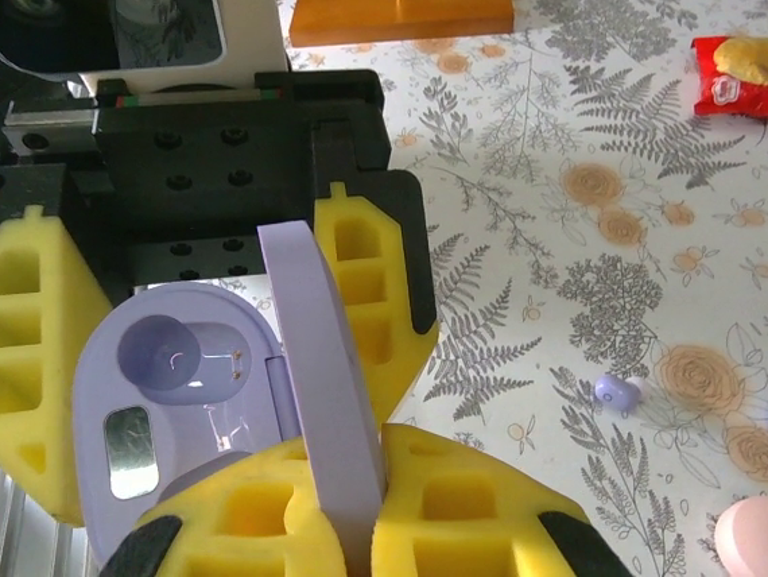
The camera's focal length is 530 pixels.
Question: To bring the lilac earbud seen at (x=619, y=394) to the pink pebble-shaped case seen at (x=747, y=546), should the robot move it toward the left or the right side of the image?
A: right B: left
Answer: A: right

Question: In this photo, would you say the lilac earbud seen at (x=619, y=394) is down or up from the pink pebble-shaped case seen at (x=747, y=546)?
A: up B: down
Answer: A: up

